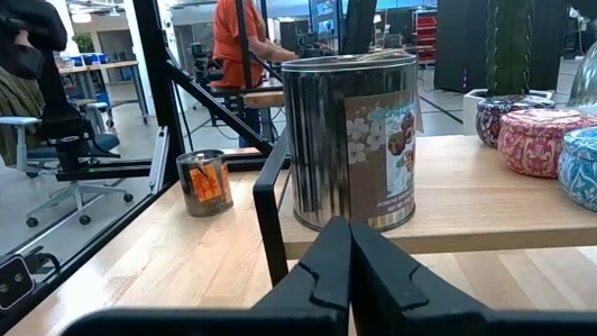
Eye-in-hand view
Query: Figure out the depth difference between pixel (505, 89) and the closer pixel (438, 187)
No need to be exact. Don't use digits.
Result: Thirteen inches.
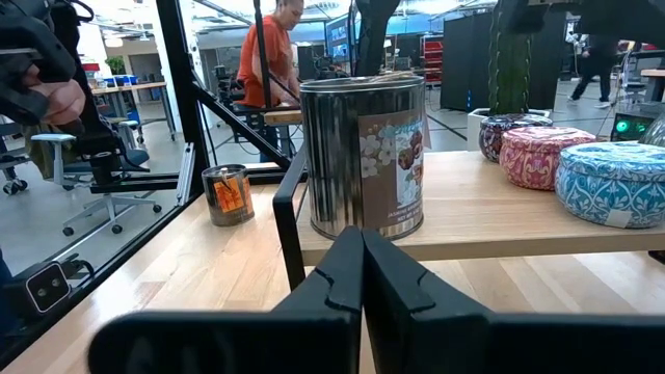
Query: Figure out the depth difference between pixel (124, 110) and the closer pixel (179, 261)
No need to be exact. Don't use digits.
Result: One hundred thirty-seven inches.
